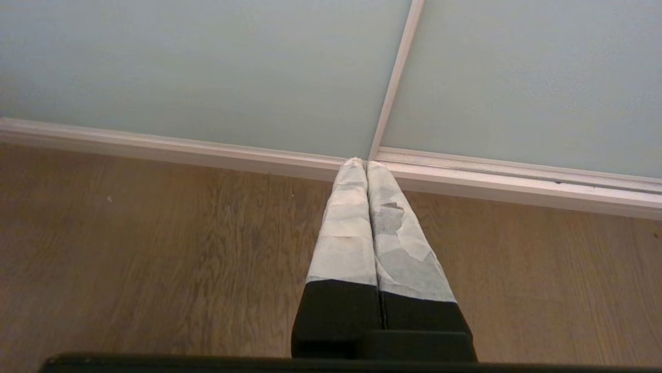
**Question:** Checking: how far is the spot at (640, 41) from my camera right now?
**Answer:** About 16.6 inches from the camera.

**Question:** Range to the spot at (474, 72)?
**Answer:** 19.0 inches.

**Question:** Which of the spot at (396, 74) or the spot at (510, 180) is the shorter distance from the camera?
**Answer:** That's the spot at (396, 74).

**Question:** Between the spot at (474, 72) and the spot at (125, 318), what's the distance?
**Answer:** roughly 30.0 inches

**Question:** Camera distance of the spot at (555, 120)?
**Answer:** Somewhere near 22.0 inches.

**Question:** In this picture, how far from the camera is the spot at (125, 318)?
**Answer:** The camera is 25.3 inches from the spot at (125, 318).

**Question:** If I'm looking through this camera, how far away is the spot at (460, 142)?
**Answer:** Looks like 25.0 inches.

